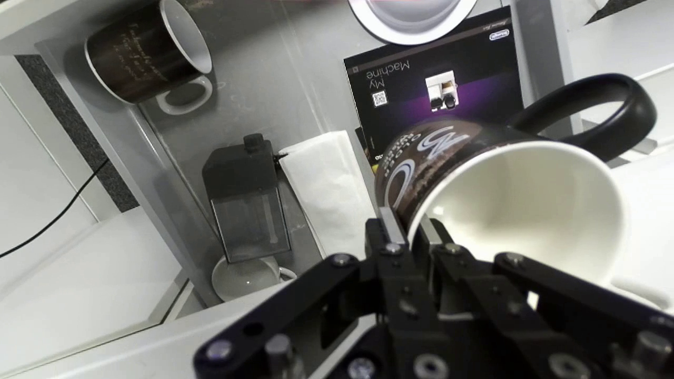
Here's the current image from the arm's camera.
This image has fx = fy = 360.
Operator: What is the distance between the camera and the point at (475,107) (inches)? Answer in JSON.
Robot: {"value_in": 18.9}
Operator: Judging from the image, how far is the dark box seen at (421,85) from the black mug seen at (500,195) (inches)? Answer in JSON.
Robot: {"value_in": 11.3}
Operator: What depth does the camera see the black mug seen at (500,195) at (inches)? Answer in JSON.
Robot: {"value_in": 8.7}
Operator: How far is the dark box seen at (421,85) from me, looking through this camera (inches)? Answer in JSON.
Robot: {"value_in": 18.5}
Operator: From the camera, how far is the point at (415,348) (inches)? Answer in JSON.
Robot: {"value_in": 2.9}
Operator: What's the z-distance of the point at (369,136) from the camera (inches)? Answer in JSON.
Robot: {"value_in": 19.5}
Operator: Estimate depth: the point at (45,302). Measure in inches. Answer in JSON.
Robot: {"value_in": 26.1}
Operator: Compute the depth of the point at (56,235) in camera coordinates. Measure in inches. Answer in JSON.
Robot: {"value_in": 41.5}
